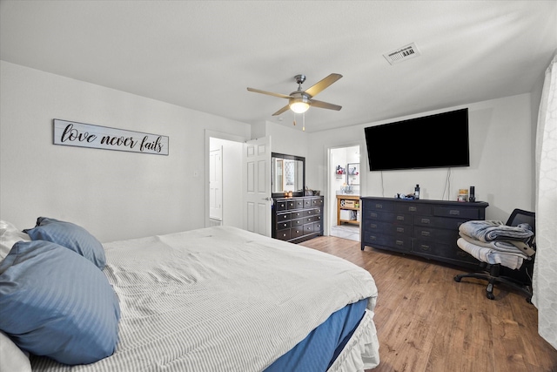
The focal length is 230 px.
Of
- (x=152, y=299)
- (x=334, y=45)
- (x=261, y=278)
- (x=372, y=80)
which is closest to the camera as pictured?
(x=152, y=299)

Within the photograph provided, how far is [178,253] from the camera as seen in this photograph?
1.84m

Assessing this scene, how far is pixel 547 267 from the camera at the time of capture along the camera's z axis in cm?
181

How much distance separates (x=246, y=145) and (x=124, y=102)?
6.83 feet

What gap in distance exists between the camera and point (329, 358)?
3.79 ft

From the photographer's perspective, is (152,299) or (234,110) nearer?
(152,299)

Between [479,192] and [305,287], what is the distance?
3.73m

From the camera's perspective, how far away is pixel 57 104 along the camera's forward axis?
2.69 meters

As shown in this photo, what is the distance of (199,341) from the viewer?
0.85 metres

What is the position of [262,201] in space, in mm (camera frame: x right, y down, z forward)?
(-293, 285, 4227)

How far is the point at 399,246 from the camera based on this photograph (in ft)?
12.6

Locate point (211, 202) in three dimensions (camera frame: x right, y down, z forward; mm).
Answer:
(-1730, 424, 5953)

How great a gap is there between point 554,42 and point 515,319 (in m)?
2.45

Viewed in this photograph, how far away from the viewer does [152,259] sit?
5.66ft

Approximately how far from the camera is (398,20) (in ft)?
5.74

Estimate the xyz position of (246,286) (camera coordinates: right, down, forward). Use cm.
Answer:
(-17, 55, 127)

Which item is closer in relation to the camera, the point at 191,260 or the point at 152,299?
the point at 152,299

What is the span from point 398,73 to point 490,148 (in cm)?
212

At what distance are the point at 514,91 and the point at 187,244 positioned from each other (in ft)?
14.6

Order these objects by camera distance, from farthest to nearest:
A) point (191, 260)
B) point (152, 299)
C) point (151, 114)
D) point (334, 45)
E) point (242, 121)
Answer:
1. point (242, 121)
2. point (151, 114)
3. point (334, 45)
4. point (191, 260)
5. point (152, 299)

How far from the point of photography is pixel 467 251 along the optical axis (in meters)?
2.77

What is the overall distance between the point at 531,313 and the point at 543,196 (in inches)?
46.5

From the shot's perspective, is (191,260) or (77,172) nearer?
(191,260)
